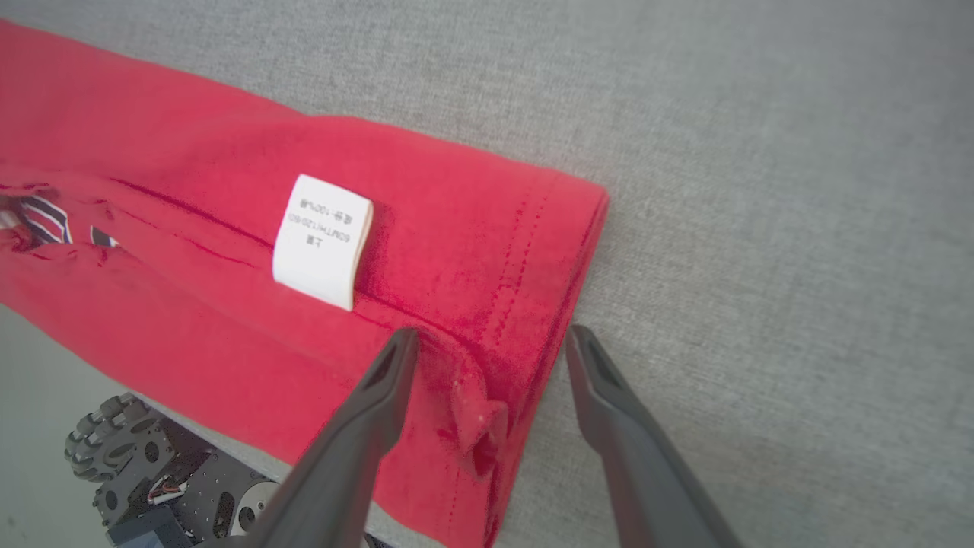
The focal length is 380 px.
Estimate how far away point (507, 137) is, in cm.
10.9
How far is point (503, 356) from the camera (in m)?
0.107
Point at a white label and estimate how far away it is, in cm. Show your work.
Pixel: (323, 240)
Opposite edges: (280, 227), (361, 254)
Apparent size = sqrt((361 - 280)^2 + (254 - 227)^2) = 85 px
True size: about 2.4 cm
Distance = focal length * true size / apparent size = 380 * 2.4 / 85 = 10.7 cm
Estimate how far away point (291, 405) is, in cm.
12.6
